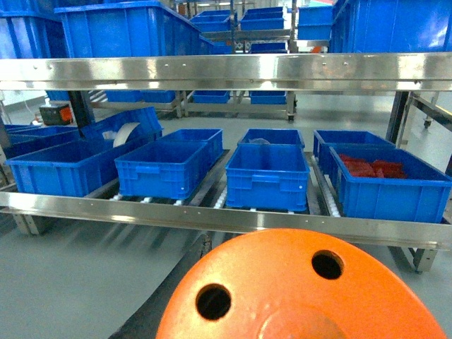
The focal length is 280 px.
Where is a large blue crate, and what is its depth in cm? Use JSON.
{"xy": [162, 169], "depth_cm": 119.8}
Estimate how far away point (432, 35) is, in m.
0.775
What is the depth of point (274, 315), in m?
0.066
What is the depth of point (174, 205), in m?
1.142
